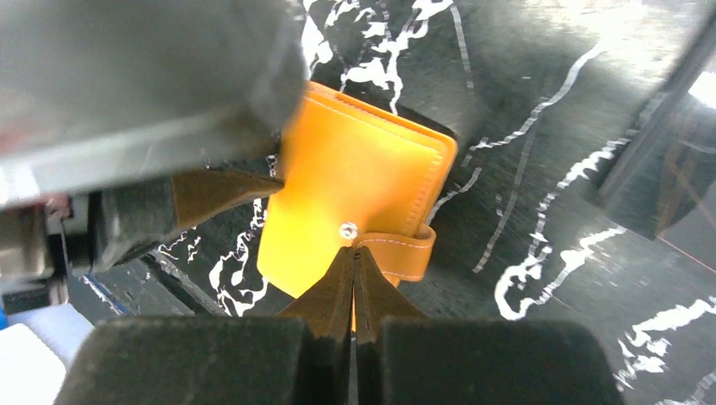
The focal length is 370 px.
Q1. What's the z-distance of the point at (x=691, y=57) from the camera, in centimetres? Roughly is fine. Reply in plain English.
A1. The distance from the camera to the point at (x=691, y=57) is 11cm.

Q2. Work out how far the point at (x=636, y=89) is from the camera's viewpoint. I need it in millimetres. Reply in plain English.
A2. Along the camera's viewing axis, the point at (x=636, y=89) is 120mm out.

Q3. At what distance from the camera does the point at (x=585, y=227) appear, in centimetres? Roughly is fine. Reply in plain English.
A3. The distance from the camera to the point at (x=585, y=227) is 14cm.

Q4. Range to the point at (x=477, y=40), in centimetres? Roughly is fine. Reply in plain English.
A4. The distance from the camera to the point at (x=477, y=40) is 14cm.

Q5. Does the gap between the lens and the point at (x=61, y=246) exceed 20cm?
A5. No

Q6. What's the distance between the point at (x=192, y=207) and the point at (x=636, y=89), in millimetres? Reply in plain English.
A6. As the crow flies, the point at (x=192, y=207) to the point at (x=636, y=89) is 144mm.

